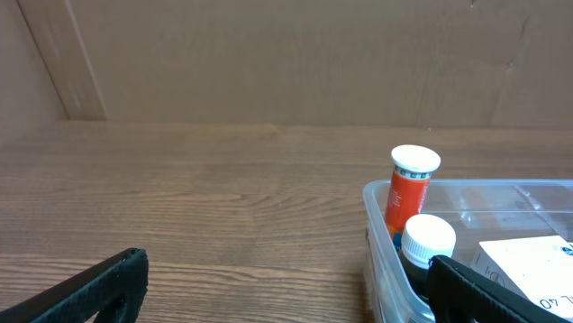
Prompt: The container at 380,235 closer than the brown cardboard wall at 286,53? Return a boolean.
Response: True

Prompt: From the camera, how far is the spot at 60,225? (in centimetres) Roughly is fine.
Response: 36cm.

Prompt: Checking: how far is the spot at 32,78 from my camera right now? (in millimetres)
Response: 584mm.

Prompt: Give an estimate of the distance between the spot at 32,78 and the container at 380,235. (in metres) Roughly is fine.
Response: 0.72m.

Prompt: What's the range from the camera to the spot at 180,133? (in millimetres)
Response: 589mm.

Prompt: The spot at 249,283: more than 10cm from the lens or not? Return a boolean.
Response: True

